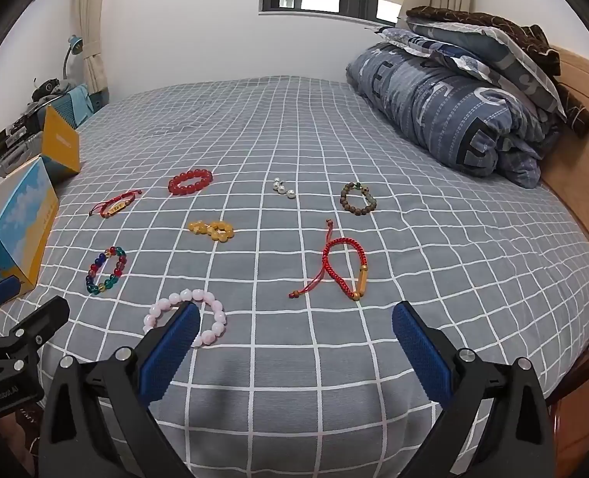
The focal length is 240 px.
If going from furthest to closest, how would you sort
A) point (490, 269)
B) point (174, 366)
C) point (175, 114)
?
point (175, 114) > point (490, 269) > point (174, 366)

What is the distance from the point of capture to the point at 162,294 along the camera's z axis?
0.210 metres

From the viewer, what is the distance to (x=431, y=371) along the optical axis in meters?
0.067

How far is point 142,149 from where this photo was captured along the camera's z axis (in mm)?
510

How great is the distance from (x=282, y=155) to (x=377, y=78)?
575 mm

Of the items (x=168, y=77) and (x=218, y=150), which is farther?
(x=168, y=77)

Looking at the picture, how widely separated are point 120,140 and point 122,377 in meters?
0.848

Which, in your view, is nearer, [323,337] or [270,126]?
[323,337]

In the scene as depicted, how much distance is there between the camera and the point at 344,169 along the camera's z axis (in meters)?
0.411

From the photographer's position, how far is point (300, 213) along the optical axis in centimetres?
31.1

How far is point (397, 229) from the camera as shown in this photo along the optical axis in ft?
0.965

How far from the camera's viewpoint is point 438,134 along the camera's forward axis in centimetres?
45.8

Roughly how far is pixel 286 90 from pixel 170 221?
0.880m

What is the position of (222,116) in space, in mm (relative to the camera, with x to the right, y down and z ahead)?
(-245, -409, 698)

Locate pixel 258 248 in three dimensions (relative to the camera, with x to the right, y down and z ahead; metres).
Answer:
(-0.040, 0.010, 0.265)

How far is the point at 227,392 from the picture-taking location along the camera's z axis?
14.5 centimetres

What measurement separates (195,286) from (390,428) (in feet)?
0.712

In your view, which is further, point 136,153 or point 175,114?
point 175,114

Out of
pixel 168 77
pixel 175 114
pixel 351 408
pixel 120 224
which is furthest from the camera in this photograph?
pixel 168 77

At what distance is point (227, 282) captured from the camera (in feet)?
0.750

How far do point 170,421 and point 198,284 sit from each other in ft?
0.450

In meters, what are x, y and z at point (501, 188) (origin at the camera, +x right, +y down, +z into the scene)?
(0.510, -0.123, 0.410)

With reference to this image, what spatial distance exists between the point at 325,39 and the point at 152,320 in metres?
1.302
